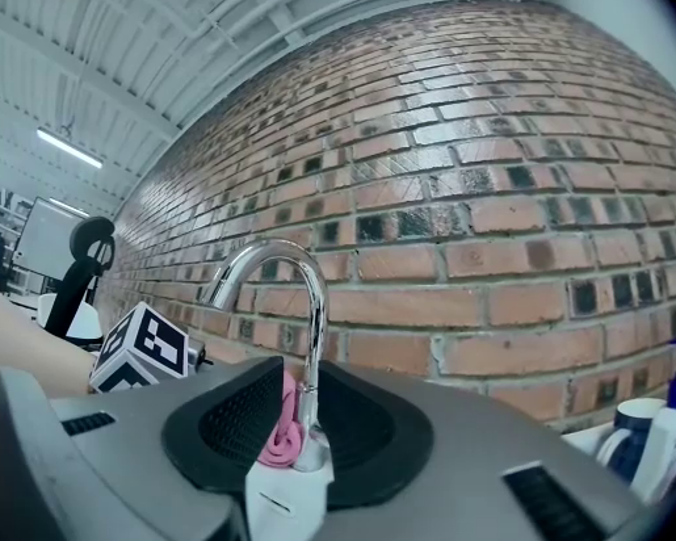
which farther the spot at pixel (416, 129) vs the spot at pixel (141, 188) ... spot at pixel (141, 188)
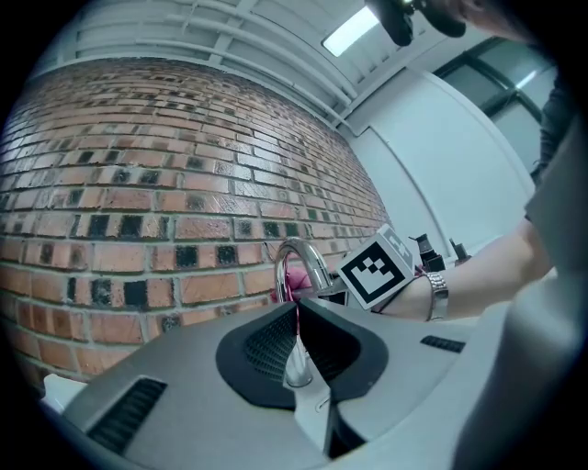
which farther the spot at pixel (414, 160) vs the spot at pixel (377, 117) ... spot at pixel (377, 117)
